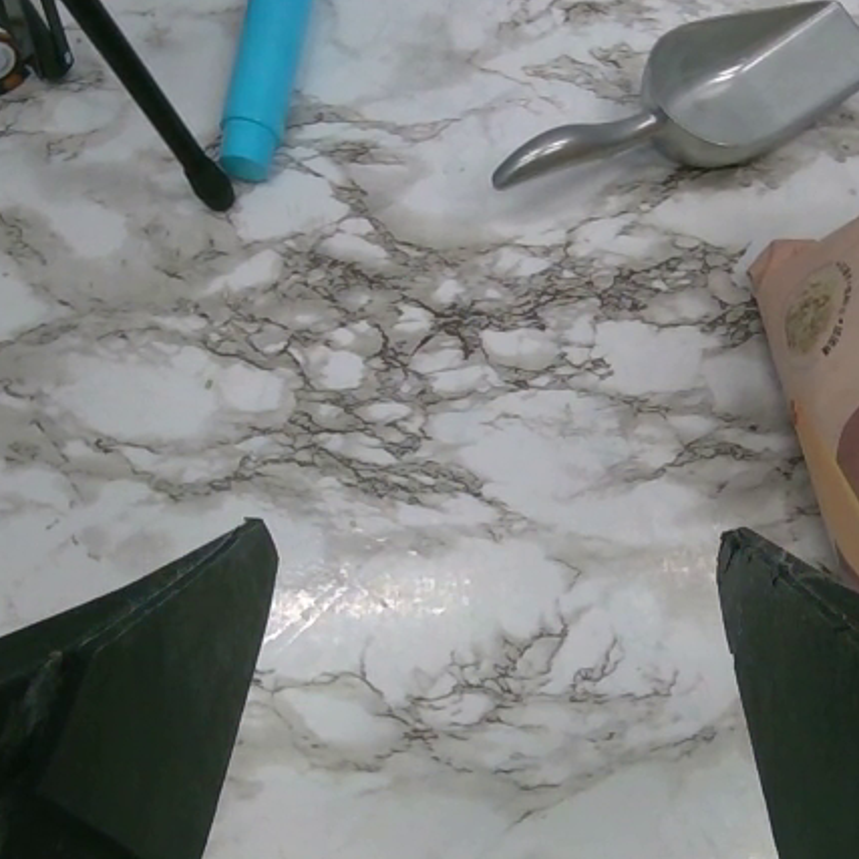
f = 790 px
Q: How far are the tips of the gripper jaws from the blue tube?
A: 0.385 m.
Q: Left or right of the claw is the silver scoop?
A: Right.
